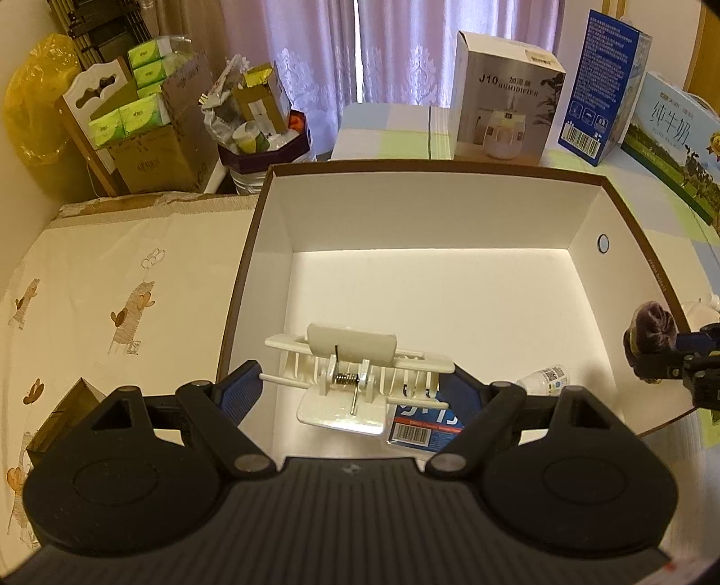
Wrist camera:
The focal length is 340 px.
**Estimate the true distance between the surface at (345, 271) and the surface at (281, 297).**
7.2 cm.

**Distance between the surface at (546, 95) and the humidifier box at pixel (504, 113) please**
6.4 cm.

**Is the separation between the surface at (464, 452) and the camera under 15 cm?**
Yes.

